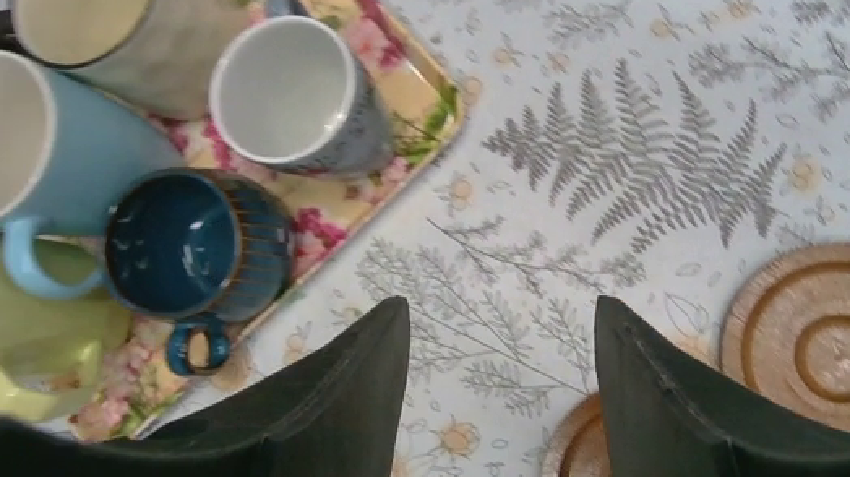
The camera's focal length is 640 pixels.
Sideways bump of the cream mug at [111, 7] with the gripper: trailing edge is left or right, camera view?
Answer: Right
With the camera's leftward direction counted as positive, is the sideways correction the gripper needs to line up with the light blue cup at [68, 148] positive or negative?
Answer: Positive
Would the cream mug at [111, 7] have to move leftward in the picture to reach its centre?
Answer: No
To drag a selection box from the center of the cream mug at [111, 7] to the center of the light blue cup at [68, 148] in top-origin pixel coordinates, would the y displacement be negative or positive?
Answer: Positive
